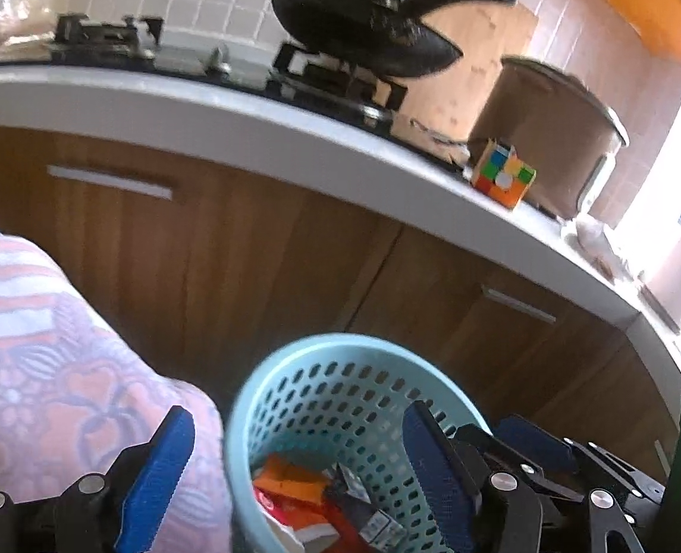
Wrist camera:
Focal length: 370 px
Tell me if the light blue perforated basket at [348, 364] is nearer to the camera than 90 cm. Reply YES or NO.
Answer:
YES
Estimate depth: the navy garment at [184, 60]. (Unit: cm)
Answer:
not found
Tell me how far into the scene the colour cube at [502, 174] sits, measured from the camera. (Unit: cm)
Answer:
36.8 cm
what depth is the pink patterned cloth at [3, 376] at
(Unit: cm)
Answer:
13.1 cm
